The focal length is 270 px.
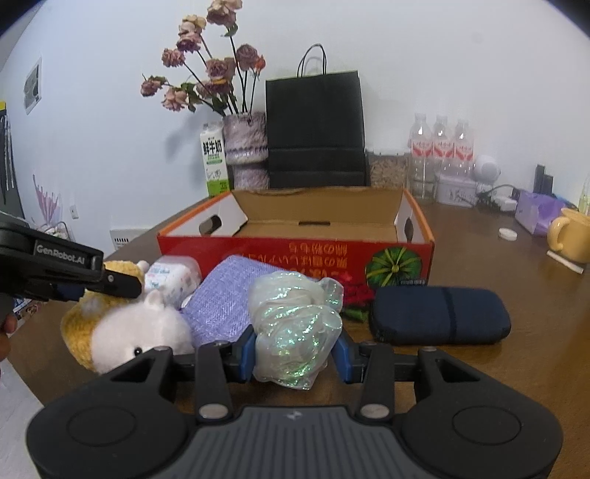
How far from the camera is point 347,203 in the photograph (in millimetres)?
472

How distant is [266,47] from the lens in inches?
24.88

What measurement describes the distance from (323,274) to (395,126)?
596 mm

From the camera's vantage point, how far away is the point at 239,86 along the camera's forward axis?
2.127ft

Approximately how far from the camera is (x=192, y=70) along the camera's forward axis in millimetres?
715

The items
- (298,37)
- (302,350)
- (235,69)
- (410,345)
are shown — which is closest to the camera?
(302,350)

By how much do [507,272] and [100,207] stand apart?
5.298ft

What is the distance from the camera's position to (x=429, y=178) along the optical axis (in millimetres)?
598

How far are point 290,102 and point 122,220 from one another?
3.311 ft

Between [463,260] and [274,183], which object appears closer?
[463,260]

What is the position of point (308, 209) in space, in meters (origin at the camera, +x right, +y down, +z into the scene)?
(0.024, -0.105, 0.497)

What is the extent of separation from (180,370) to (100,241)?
5.288 ft

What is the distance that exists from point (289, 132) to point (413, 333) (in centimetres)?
61.1

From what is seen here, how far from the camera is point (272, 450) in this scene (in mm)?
44

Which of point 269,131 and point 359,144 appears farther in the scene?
point 269,131

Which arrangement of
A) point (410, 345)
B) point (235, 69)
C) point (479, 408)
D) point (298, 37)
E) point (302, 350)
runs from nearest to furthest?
point (479, 408)
point (302, 350)
point (410, 345)
point (235, 69)
point (298, 37)

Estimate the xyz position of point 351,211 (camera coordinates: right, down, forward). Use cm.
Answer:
(10.1, -9.8, 47.8)

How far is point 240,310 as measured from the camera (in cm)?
21.5

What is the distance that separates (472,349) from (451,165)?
0.585 metres

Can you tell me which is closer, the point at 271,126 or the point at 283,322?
the point at 283,322

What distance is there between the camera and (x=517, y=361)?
182 millimetres

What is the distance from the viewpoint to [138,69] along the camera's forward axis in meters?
0.747

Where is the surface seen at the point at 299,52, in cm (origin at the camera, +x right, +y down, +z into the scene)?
(1.2, -62.3, 62.0)
